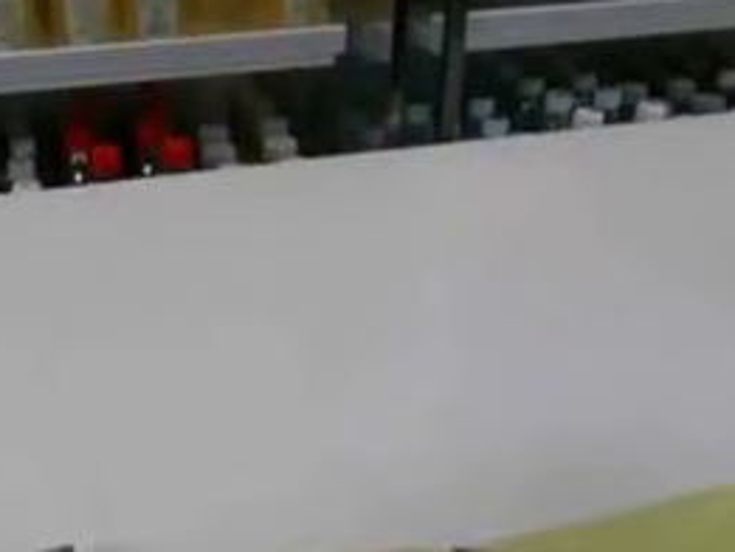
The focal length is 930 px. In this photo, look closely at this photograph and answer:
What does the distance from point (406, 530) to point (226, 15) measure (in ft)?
2.53

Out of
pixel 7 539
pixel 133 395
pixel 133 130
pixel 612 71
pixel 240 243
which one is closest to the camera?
pixel 7 539

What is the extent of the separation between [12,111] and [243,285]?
77.2 centimetres

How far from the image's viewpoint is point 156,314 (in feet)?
1.08

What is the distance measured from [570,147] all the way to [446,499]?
0.881 ft

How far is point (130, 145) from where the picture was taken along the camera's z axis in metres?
1.01

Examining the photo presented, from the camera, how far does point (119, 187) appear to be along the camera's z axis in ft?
1.36

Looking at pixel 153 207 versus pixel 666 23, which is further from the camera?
pixel 666 23

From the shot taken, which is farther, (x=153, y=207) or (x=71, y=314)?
(x=153, y=207)

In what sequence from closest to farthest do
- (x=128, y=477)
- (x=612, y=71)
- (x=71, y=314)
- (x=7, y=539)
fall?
(x=7, y=539) → (x=128, y=477) → (x=71, y=314) → (x=612, y=71)

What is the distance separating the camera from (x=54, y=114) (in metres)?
1.01

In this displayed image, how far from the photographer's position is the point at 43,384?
28.7 centimetres

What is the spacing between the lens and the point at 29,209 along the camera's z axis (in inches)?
15.42

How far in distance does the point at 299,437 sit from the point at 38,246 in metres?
0.16

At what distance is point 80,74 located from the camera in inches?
34.22

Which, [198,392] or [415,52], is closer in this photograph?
[198,392]

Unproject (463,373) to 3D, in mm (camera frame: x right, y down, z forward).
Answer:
(30, 32, 312)

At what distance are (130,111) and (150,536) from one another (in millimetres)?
866

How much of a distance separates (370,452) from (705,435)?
100 mm

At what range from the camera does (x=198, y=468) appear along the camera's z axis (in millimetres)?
258

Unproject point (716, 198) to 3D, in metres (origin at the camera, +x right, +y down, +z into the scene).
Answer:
(0.151, -0.033, 0.444)

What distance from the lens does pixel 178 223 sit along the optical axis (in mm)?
390

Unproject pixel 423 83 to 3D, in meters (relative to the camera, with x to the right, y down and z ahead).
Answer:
(0.049, -0.182, 0.920)
